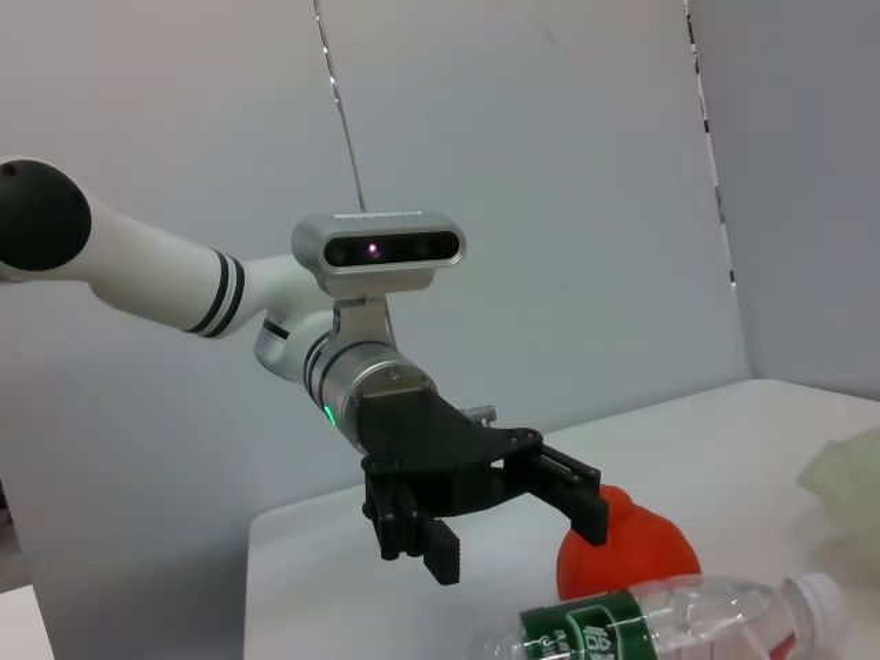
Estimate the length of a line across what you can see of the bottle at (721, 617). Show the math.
True size ≈ 16.9 cm
Edge pixels: (497, 622), (846, 615)
Size in pixels = sqrt((846 - 497)^2 + (622 - 615)^2) = 349 px
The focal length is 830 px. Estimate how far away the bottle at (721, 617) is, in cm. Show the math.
Distance from the camera = focal length * true size / size in pixels = 830 * 16.9 / 349 = 40.2 cm
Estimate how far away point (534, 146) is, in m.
0.899
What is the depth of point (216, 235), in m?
0.833
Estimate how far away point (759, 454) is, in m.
0.716
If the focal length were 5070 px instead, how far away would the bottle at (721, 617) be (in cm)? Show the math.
Distance from the camera = focal length * true size / size in pixels = 5070 * 16.9 / 349 = 245.5 cm
